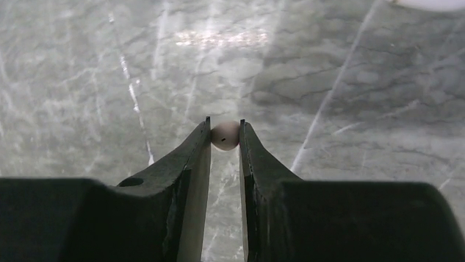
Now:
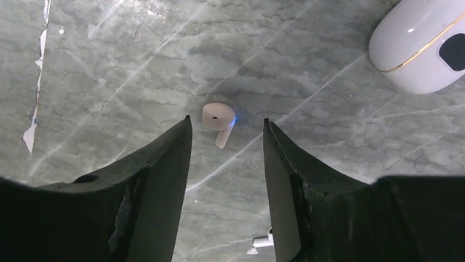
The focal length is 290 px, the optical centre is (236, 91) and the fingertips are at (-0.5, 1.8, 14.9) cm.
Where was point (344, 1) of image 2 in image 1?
out of view
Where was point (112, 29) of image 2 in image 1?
[163, 66]
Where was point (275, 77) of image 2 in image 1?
[299, 56]
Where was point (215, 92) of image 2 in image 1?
[255, 90]
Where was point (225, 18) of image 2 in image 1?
[230, 23]
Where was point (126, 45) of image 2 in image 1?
[176, 75]
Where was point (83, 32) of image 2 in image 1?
[148, 76]
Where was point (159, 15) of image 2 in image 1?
[185, 43]
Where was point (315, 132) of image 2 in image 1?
[373, 100]
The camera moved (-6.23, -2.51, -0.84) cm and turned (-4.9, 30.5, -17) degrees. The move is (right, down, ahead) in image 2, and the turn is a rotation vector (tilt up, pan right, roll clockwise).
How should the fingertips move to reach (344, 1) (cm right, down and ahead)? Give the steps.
Same point in image 1: out of view, so can't triangulate
Estimated depth ≈ 13.6 cm
Right of the camera = (x - centre x) * depth / focal length = (344 - 236) * 13.6 / 290 = 5.1 cm
Down from the camera = (y - centre y) * depth / focal length = (1 - 91) * 13.6 / 290 = -4.2 cm
Offset = (right, down, depth) - fingertips = (5.1, -4.2, 13.6) - (-0.5, 1.8, 14.9) = (5.6, -6.0, -1.3) cm
Would the fingertips close on that exact spot? no
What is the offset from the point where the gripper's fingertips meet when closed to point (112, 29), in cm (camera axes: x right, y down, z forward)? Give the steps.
Same point in image 1: (163, 66)
Lens distortion: small
Corrected for the turn = (163, 66) rotated by (4.9, -30.5, 17) degrees = (-29, -30)
Shift in x = -29 - 112 = -141 px
Pixels from centre = -29 - 236 = -265 px
Depth = (focal length * move right - pixels from centre * move ahead) / shift = (290 * (-6.23) - (-265) * (-0.84)) / (-141) = (-1806.7 - 222.6) / (-141) = -2029.3 / (-141) = 14.4 cm
Right of the camera = (x - centre x) * depth / focal length = (112 - 236) * 14.4 / 290 = -6.2 cm
Down from the camera = (y - centre y) * depth / focal length = (29 - 91) * 14.4 / 290 = -3.1 cm
Offset = (right, down, depth) - fingertips = (-6.2, -3.1, 14.4) - (-0.5, 1.8, 14.9) = (-5.7, -4.9, -0.5) cm
Would the fingertips close on that exact spot? no
